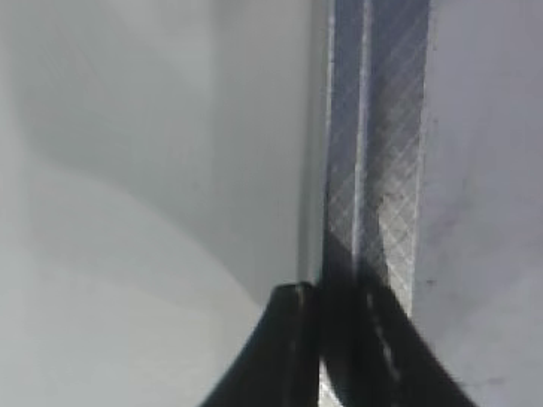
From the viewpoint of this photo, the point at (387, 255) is 4.8 in away.
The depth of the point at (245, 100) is 4.5 in.
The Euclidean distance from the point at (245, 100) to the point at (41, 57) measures 1.2 in.
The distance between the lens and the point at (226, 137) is 4.6 in.
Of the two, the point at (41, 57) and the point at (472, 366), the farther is the point at (472, 366).
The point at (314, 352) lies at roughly 4.0 in from the camera.
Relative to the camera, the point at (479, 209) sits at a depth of 4.9 in.
